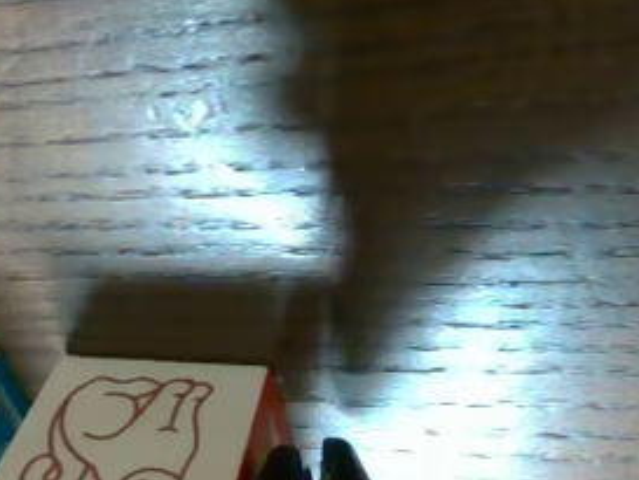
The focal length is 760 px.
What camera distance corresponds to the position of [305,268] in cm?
8.7

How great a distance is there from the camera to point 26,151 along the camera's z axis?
0.271 feet

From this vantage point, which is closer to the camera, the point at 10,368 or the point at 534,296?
the point at 534,296

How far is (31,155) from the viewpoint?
0.272 ft

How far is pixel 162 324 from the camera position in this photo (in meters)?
0.096

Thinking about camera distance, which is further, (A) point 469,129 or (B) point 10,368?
(B) point 10,368

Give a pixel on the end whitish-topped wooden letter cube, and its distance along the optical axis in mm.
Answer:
(129,476), 86 mm

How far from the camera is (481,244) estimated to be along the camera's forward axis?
80 millimetres

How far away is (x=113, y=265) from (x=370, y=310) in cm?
3.1

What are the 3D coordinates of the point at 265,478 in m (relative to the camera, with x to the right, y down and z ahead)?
(-0.006, 0.026, 0.083)

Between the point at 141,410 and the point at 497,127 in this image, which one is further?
the point at 141,410

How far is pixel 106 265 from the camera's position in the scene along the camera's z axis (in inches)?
3.61

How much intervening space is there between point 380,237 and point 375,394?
25 millimetres

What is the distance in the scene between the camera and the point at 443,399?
9.6 centimetres

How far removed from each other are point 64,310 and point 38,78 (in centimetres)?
3.3

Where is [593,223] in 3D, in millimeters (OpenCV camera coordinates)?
(27, -2, 76)

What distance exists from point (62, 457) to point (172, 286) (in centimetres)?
2.4

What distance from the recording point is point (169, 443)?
0.089m
